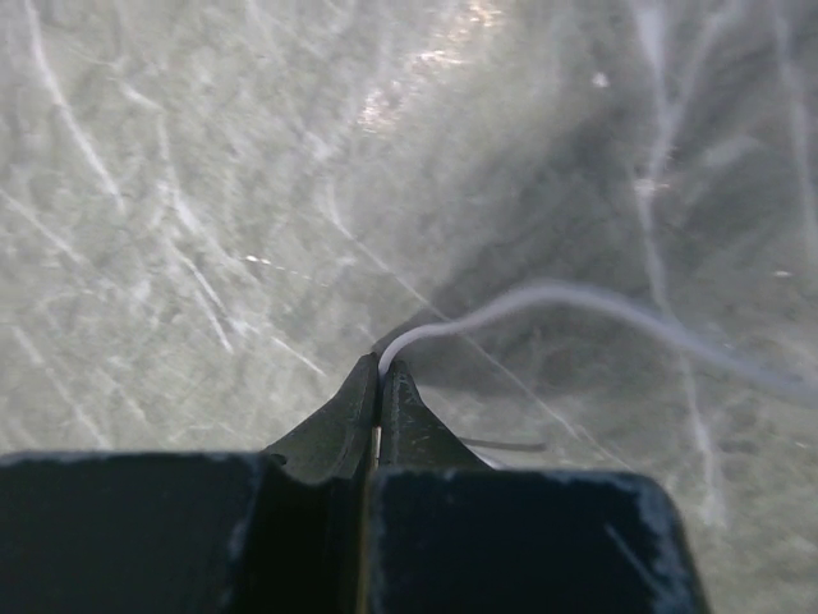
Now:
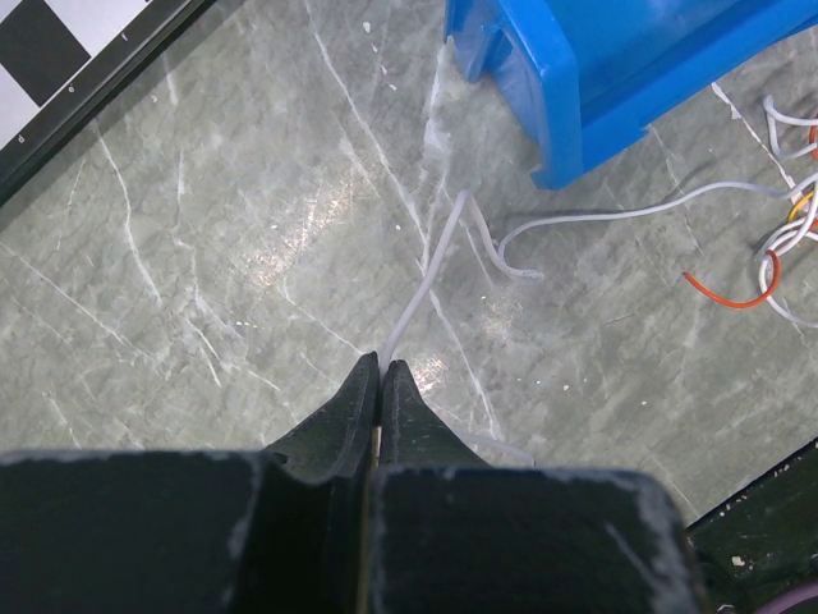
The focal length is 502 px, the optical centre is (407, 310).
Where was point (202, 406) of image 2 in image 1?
[209, 375]
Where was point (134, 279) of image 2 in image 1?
[75, 161]
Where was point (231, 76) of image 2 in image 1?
out of view
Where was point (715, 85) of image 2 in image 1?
out of view
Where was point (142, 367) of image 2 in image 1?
[117, 306]
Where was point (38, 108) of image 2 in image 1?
out of view
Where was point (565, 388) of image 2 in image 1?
out of view
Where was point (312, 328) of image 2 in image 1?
[383, 284]
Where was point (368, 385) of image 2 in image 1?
on the gripper
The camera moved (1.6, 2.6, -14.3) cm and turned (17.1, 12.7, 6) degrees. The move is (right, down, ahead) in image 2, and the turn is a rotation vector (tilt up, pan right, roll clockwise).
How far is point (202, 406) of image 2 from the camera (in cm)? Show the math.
In image 1: (209, 375)
Lens distortion: small
Corrected for the turn = (209, 375) rotated by (-17.1, -12.7, -6) degrees = (54, 593)
Parallax in y = 593 - 406 = 187 px
Pixels from centre = 593 - 310 = 283 px
Depth = (focal length · move down - pixels from centre · move ahead) / parallax = (502 · 2.6 - 283 · (-14.3)) / 187 = (1305.2 - (-4046.9)) / 187 = 5352.1 / 187 = 28.6 cm
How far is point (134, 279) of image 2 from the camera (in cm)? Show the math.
In image 1: (75, 161)
Lens distortion: small
Corrected for the turn = (75, 161) rotated by (-17.1, -12.7, -6) degrees = (-107, 349)
Parallax in x = -107 - 134 = -241 px
Pixels from centre = -107 - 407 = -514 px
Depth = (focal length · move right - pixels from centre · move ahead) / parallax = (502 · 1.6 - (-514) · (-14.3)) / (-241) = (803.2 - 7350.2) / (-241) = -6547 / (-241) = 27.2 cm
